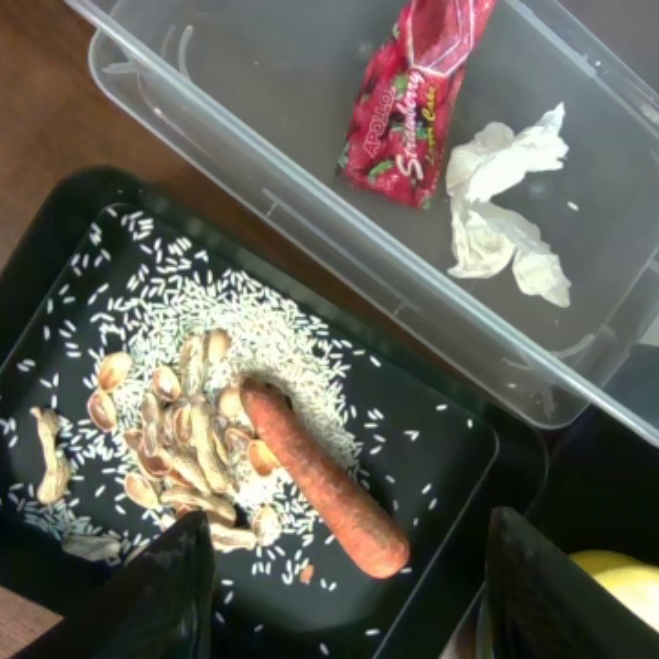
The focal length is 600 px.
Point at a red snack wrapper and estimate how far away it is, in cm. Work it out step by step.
Pixel: (399, 125)
Edges: (364, 75), (453, 103)
Apparent size = sqrt((453 - 364)^2 + (103 - 75)^2) = 93 px
True size: about 4.8 cm
Depth = focal length * true size / apparent size = 600 * 4.8 / 93 = 31.0 cm
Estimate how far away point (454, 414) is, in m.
0.331
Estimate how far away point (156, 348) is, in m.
0.301
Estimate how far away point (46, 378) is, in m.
0.293
